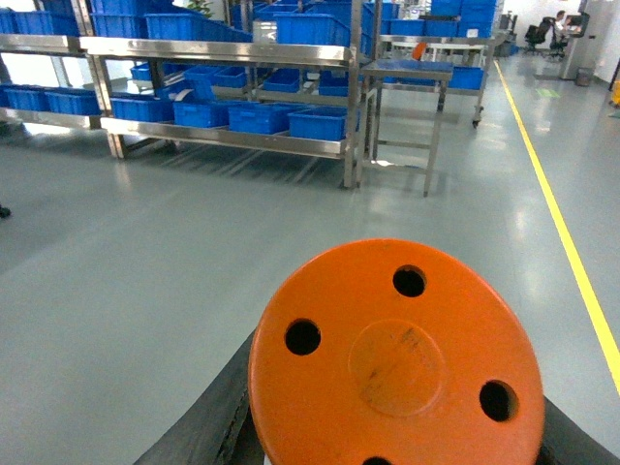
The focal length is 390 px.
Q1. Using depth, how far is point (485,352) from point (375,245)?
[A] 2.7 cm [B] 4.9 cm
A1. [A]

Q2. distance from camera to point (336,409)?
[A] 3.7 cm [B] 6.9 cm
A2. [B]

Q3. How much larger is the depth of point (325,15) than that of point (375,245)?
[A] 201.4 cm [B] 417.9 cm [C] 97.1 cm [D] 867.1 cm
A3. [A]

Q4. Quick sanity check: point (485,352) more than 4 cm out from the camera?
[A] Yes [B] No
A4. [A]

